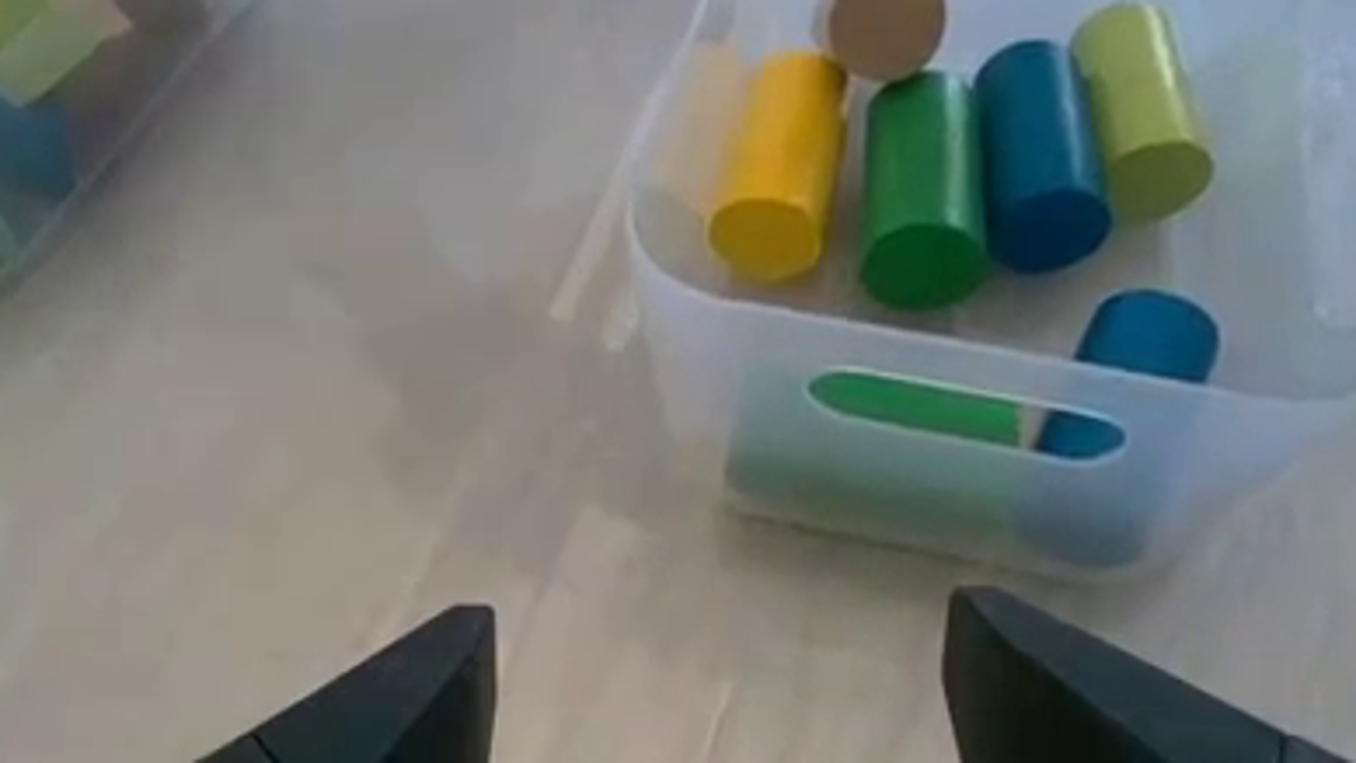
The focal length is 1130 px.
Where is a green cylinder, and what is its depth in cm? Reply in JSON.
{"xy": [922, 182], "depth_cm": 28.0}
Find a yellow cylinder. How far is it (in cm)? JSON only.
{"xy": [772, 203], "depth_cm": 28.3}
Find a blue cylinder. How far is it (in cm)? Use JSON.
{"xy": [1044, 196], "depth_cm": 27.8}
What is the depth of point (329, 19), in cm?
38.3
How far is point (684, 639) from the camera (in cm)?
25.2
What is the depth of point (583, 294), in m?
0.31
